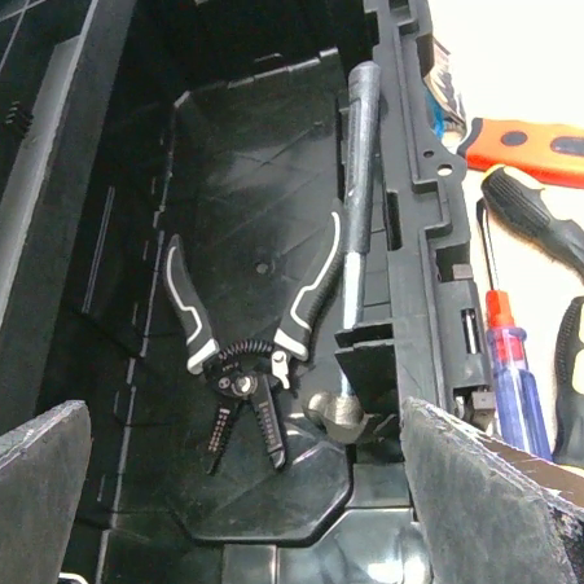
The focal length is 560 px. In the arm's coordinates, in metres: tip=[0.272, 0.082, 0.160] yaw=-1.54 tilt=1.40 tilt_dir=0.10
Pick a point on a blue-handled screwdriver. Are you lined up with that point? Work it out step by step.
Blue-handled screwdriver: pixel (523, 433)
Going straight down, the gripper lands at: (366, 532)
Gap right in the picture ≈ 0.076 m
Gap up in the picture ≈ 0.032 m
Picture right, in the arm's axes = (cos(yaw), sin(yaw)) = (cos(-1.54), sin(-1.54)) = (0.031, -1.000)
Picture up, in the arm's axes = (-sin(yaw), cos(yaw)) = (1.000, 0.031)
Move = gap right * picture right + gap up * picture up = 0.076 * (0.031, -1.000) + 0.032 * (1.000, 0.031) = (0.034, -0.075) m
New position = tip + move = (0.272, 0.082) + (0.034, -0.075) = (0.306, 0.007) m
Distance to move = sqrt(0.034^2 + (-0.075)^2) = 0.082 m
Lined up (within 0.02 m)? 0.082 >= 0.02, so no
